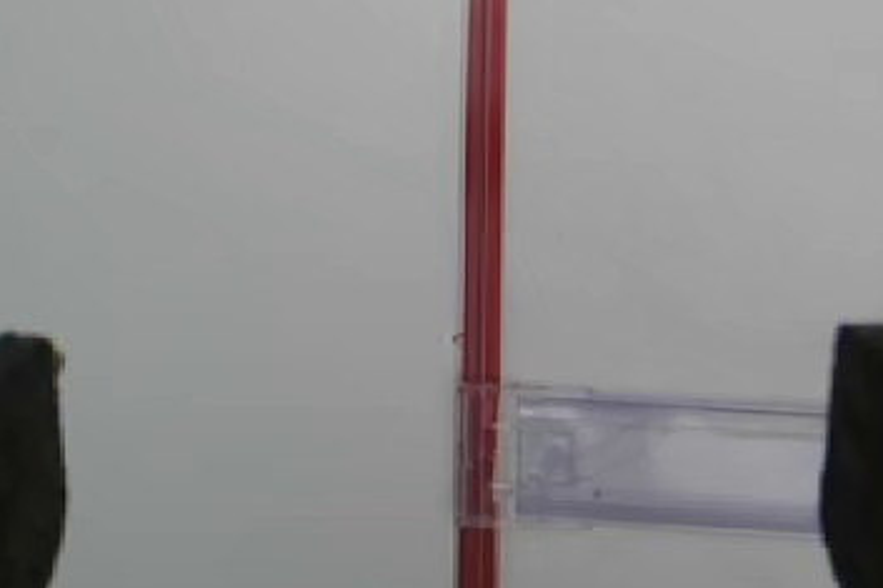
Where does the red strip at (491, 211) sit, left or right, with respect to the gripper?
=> Right.
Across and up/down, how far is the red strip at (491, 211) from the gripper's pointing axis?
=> 1 inch to the right and 3 inches down.
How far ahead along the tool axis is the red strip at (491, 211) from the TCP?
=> Approximately 8 inches.
